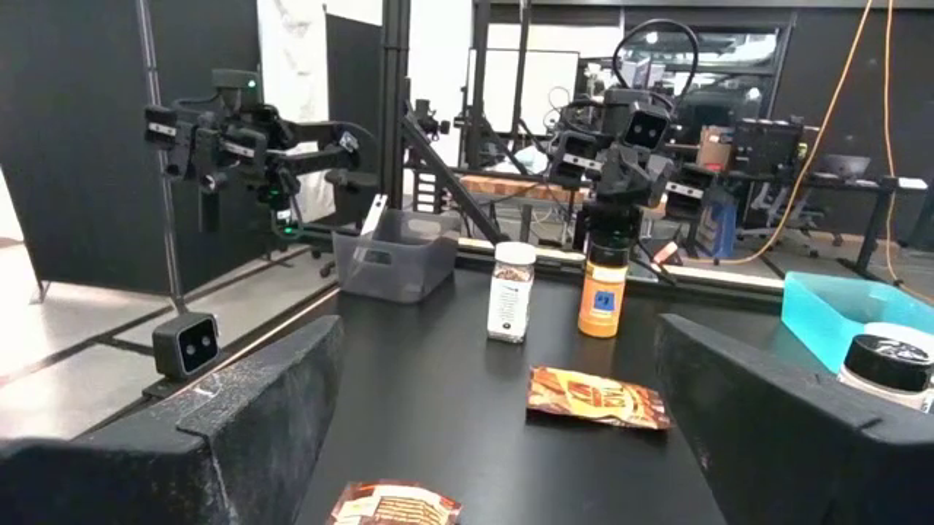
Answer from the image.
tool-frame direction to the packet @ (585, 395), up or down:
down
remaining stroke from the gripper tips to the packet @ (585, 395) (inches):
10.2
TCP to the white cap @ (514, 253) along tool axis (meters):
0.394
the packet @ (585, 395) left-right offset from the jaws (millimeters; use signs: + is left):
-97
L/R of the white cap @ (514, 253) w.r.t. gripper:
right
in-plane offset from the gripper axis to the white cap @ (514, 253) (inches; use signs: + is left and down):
-1.7, 4.8
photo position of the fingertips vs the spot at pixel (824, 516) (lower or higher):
higher
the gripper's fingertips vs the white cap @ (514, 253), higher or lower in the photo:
lower
